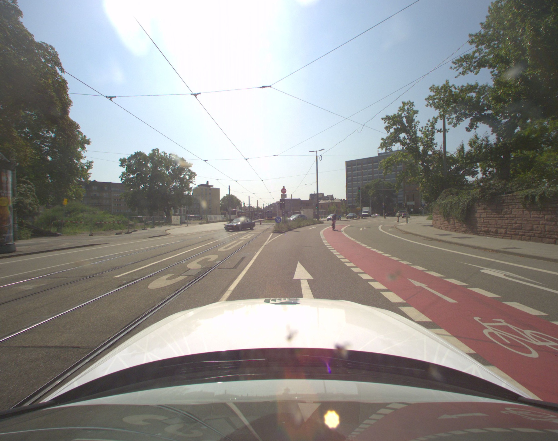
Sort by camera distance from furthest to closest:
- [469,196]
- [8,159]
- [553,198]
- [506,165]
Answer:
[506,165]
[469,196]
[8,159]
[553,198]

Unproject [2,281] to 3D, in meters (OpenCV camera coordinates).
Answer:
(-6.62, 1.44, 5.26)

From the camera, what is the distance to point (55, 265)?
7.13m

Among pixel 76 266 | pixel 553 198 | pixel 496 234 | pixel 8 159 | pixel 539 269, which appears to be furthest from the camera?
pixel 496 234

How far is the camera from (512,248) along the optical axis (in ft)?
30.2

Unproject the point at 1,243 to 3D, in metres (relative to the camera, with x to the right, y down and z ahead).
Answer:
(-13.00, 1.08, 10.24)

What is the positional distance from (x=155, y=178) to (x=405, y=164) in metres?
55.8

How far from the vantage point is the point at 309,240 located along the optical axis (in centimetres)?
1318

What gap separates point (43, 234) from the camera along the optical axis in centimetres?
2231

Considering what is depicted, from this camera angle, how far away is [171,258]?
797 centimetres

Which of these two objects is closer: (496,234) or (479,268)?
(479,268)

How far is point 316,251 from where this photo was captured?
901cm

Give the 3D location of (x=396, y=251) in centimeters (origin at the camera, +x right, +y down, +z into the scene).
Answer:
(488, 126, 917)

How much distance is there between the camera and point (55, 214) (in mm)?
39821

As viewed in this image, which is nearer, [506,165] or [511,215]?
[511,215]

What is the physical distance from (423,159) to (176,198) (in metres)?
56.8

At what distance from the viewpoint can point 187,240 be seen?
47.2 feet

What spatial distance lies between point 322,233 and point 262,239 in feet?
19.8

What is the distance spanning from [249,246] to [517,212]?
45.3ft

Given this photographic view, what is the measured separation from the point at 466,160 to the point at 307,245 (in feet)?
80.5

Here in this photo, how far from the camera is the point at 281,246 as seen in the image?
10468 mm

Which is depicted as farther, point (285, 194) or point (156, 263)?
point (285, 194)

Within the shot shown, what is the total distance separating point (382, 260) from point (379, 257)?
0.40 m
